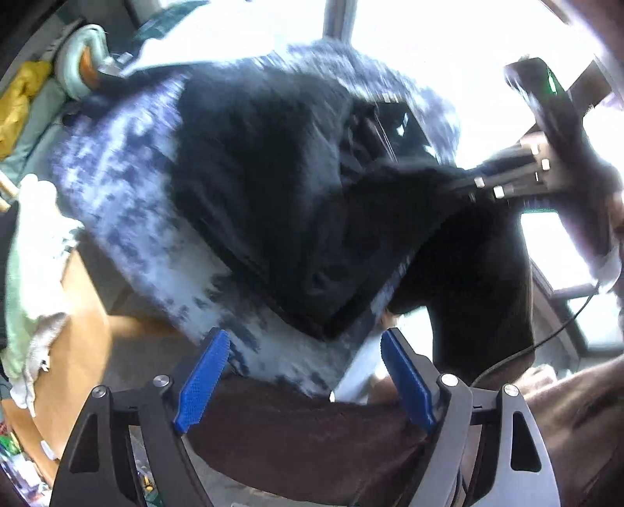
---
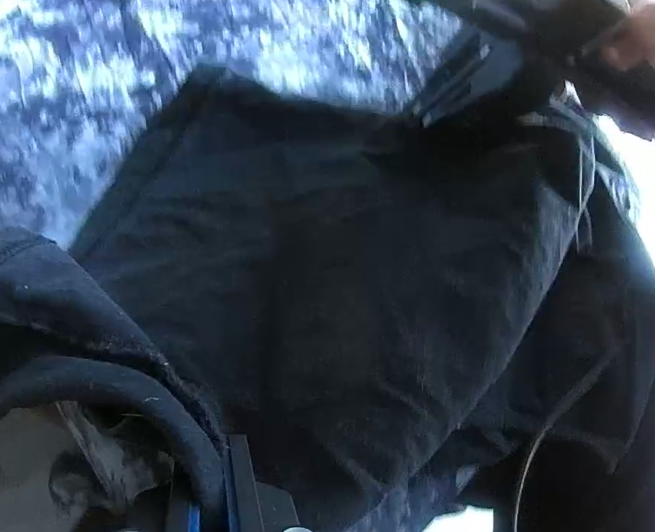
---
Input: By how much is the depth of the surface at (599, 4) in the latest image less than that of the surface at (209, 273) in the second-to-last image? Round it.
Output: 10 cm
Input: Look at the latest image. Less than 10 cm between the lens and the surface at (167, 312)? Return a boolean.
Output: false
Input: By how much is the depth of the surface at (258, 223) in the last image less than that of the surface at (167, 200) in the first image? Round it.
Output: 5 cm
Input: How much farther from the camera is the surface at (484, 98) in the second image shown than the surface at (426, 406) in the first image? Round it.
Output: 22 cm
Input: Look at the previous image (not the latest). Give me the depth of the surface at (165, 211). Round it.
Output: 31 cm
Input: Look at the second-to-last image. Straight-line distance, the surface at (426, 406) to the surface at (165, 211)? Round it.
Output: 35 cm
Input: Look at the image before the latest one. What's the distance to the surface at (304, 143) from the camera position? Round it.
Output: 27 cm
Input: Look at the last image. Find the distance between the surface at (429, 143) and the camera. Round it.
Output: 32 cm
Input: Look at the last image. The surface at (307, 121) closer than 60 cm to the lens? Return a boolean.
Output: true
